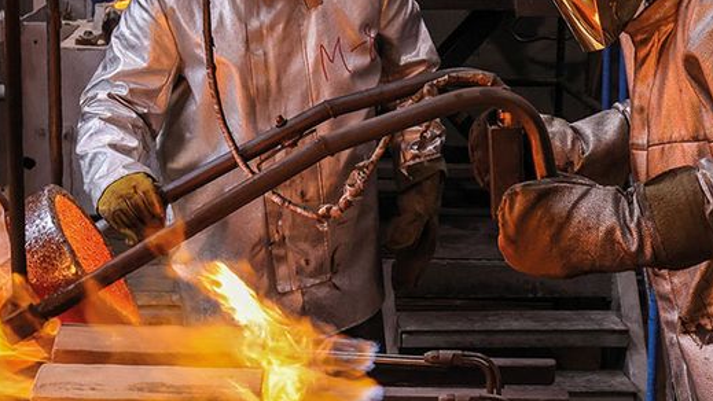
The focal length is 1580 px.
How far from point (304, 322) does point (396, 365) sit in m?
0.81

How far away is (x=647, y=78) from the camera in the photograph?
8.44 feet

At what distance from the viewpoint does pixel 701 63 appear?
8.03 feet

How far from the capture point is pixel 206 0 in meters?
2.10

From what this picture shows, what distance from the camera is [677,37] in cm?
249

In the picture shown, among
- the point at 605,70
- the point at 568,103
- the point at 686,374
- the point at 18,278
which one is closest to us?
the point at 18,278

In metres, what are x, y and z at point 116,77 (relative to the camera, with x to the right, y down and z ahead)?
(-0.53, -0.27, 3.47)

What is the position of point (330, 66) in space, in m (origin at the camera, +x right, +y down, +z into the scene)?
(-0.06, -0.29, 3.50)

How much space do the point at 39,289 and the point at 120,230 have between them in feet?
1.77

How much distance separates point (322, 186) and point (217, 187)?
0.82 feet

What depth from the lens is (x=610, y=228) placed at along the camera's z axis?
90.2 inches

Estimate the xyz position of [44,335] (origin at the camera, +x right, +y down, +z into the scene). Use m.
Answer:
(-0.58, 0.25, 2.91)

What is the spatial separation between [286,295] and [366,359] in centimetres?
92

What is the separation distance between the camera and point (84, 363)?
2517 mm

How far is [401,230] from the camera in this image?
359 cm

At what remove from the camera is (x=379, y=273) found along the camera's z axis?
3.72 m

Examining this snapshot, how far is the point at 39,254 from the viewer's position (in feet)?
8.25

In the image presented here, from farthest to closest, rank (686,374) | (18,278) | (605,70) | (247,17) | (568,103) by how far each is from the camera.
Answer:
1. (568,103)
2. (605,70)
3. (247,17)
4. (686,374)
5. (18,278)

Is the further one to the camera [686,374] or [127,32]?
[127,32]

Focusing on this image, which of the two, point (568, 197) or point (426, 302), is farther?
point (426, 302)

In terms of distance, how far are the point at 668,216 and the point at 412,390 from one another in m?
0.53

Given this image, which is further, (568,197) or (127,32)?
(127,32)

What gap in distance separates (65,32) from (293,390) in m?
2.88
